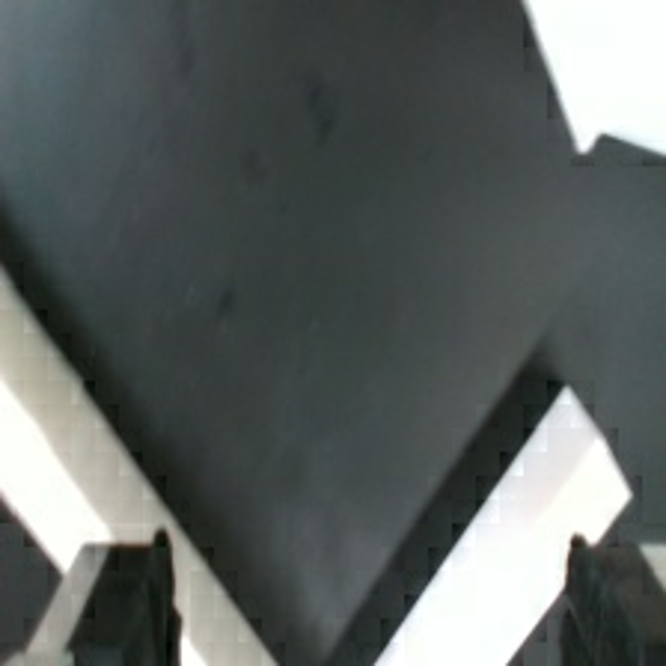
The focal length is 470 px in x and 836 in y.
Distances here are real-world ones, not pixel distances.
Question: Say how far the point at (227,188) is from the point at (453,503).
Answer: 5.1 inches.

Question: Say how far the point at (96,411) is from the point at (569,209).
Answer: 8.2 inches.

Question: Say how far the point at (477,245) is from the point at (331,260).
Answer: 2.4 inches.

Question: Where along the depth axis is the point at (453,503), counting from the camera?
Answer: 8.7 inches.

Question: please estimate depth for the point at (477,245)
Answer: 7.8 inches.

